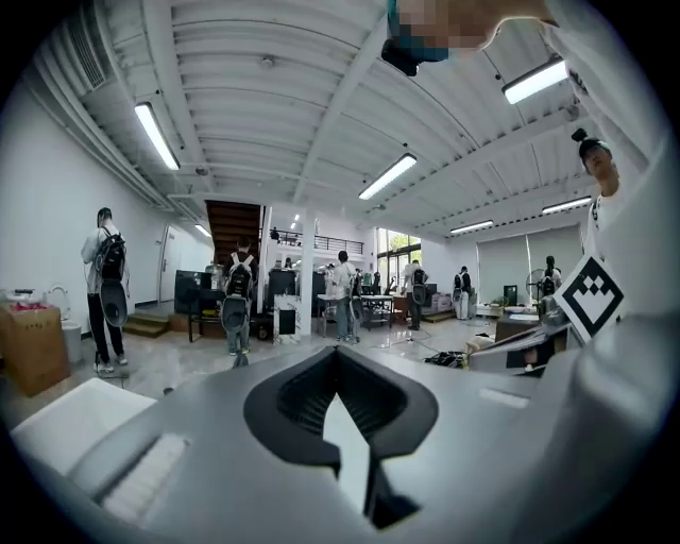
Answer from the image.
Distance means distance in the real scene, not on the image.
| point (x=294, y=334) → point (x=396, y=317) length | 2.898 m |
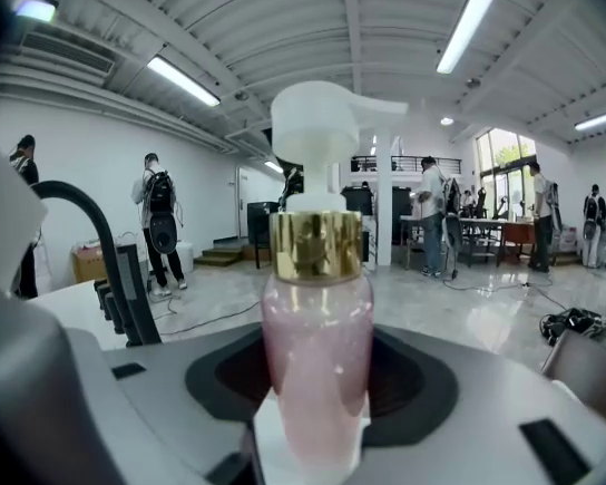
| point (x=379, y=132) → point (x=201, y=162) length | 3.582 m |
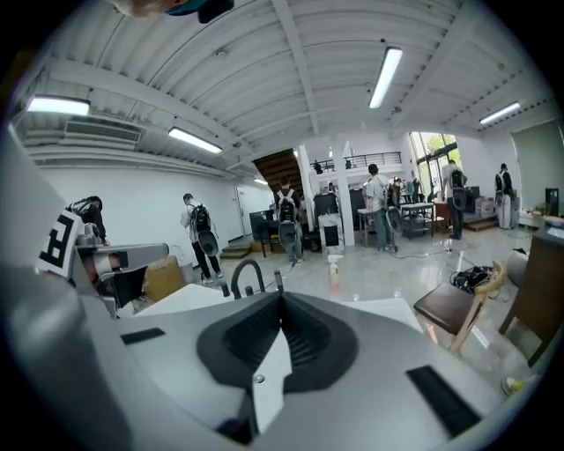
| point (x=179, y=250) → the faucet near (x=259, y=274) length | 2.822 m |
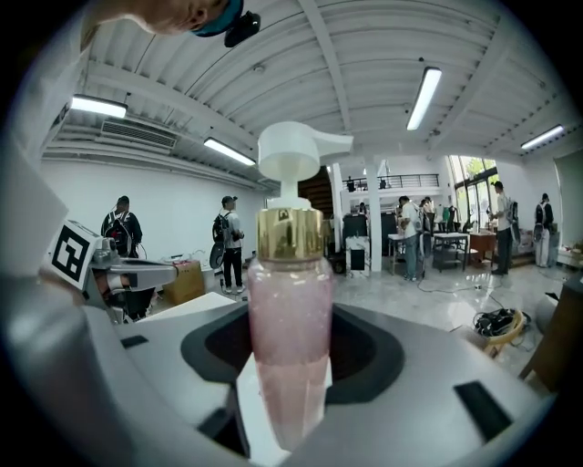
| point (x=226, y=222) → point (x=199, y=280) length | 1.152 m |
